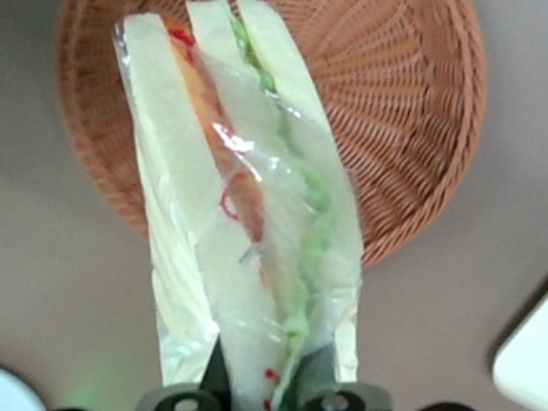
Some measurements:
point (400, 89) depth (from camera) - 46.4 cm
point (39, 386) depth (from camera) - 65.8 cm
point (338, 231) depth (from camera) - 14.3 cm
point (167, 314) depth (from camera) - 15.9 cm
